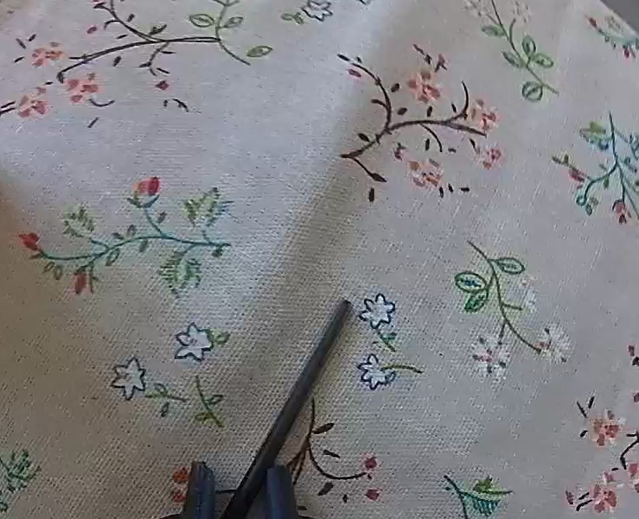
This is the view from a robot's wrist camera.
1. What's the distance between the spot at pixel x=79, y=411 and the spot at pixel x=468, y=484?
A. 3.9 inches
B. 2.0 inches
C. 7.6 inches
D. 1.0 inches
A.
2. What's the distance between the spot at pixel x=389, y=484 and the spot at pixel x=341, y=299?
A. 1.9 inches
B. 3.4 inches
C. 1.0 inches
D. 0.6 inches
A.
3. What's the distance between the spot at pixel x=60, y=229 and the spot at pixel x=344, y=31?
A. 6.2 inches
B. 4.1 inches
B.
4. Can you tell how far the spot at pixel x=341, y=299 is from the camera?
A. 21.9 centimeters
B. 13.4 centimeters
B.
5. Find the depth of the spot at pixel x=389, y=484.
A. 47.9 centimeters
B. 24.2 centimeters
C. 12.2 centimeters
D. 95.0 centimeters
C.
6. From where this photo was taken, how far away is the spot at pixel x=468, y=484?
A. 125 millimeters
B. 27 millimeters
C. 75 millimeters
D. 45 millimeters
A.
